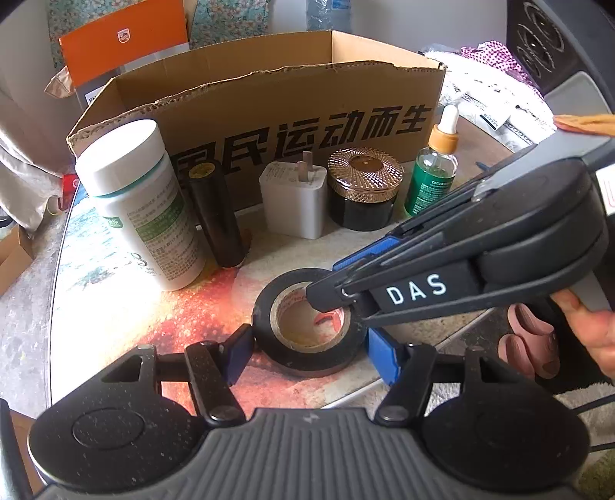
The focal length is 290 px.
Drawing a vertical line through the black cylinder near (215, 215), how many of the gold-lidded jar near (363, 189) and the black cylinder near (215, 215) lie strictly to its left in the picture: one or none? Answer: None
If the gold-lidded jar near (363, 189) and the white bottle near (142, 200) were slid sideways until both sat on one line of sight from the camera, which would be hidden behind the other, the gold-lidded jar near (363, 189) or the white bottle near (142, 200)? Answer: The gold-lidded jar
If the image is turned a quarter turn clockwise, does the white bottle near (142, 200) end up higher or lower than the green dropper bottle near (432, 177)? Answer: Higher
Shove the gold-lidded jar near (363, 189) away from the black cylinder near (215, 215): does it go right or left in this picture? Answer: Right
